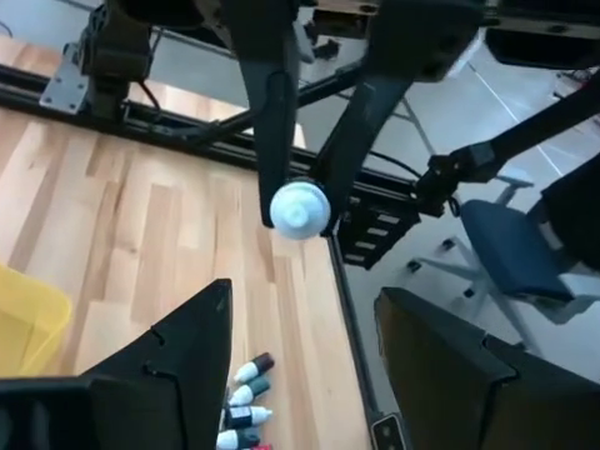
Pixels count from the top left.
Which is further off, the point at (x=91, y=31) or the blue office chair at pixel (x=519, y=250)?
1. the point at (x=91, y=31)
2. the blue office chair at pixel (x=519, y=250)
2. the blue office chair at pixel (x=519, y=250)
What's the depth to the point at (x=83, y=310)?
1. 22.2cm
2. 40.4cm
2. 40.4cm
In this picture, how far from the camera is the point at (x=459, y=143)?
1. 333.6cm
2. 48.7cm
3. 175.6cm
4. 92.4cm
1. 333.6cm
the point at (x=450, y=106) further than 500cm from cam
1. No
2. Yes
1. No
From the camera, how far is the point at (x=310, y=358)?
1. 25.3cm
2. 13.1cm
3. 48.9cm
3. 48.9cm
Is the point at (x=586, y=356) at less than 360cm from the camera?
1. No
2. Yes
2. Yes
